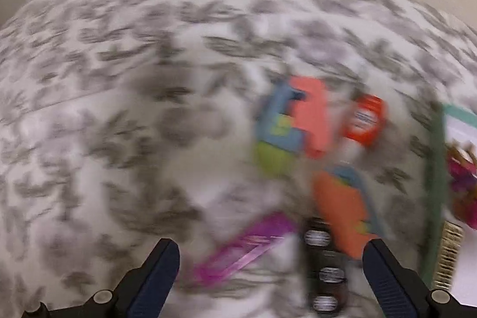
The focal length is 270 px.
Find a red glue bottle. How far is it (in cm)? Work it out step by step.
Pixel: (364, 122)
Edge pixels: (346, 123), (377, 137)
Size in pixels = √((377 - 346)² + (137 - 123)²) = 34 px
Actual size ≈ 2.8 cm
Depth = focal length × actual size / size in pixels = 270 × 2.8 / 34 = 22.2 cm
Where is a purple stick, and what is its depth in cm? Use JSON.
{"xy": [244, 255], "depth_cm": 18.3}
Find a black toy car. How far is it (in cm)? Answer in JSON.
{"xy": [325, 274], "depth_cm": 16.0}
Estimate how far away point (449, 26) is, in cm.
29.6
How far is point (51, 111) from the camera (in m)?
0.228
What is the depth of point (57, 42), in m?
0.276
